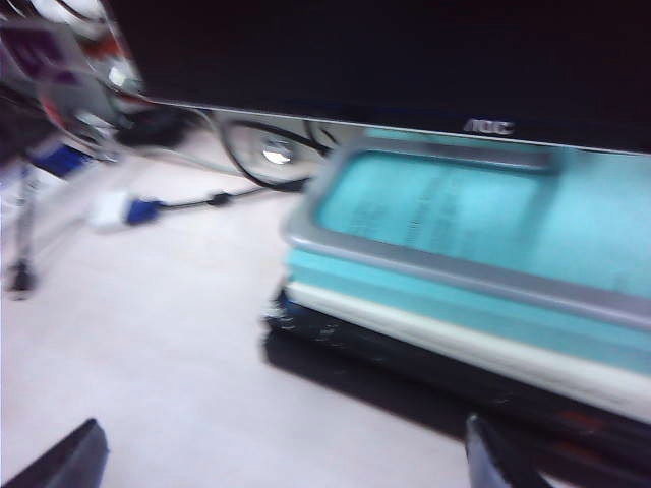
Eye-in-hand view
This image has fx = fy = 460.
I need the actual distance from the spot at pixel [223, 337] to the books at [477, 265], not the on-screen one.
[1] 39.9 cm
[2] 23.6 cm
2

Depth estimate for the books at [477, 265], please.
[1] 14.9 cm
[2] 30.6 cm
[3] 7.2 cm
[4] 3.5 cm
2

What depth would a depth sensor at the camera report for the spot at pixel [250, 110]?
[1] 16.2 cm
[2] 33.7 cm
2

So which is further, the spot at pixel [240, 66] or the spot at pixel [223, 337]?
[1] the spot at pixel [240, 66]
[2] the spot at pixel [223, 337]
2

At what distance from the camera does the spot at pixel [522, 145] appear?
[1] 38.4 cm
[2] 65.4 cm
1

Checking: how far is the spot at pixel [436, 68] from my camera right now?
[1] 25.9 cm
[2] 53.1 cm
1

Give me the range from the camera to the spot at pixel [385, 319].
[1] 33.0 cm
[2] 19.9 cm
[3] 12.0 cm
1

